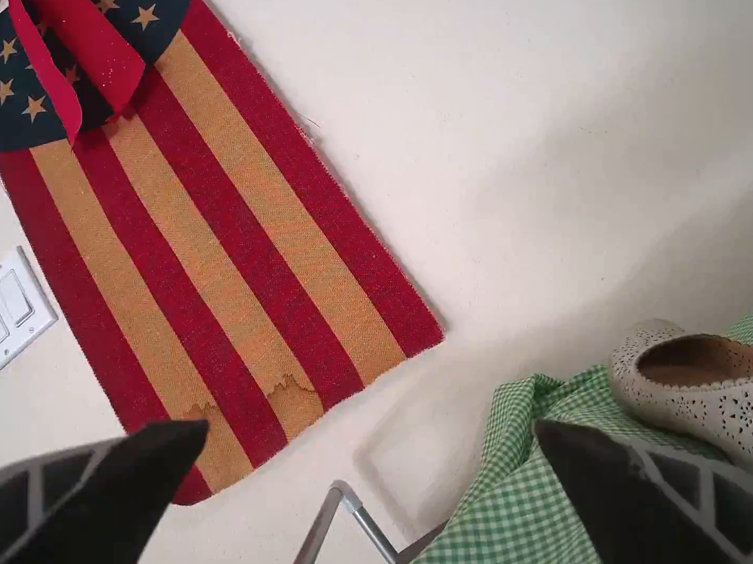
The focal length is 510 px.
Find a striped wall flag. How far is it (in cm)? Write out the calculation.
Location: (227, 291)
Opposite edges: (52, 289), (291, 118)
Size in the image = sqrt((291 - 52)^2 + (289 - 118)^2) = 294 px
Physical size: about 33.6 cm
Depth = focal length * physical size / size in the image = 510 * 33.6 / 294 = 58.3 cm
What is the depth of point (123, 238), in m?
0.569
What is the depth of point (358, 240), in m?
0.535
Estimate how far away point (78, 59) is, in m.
0.591
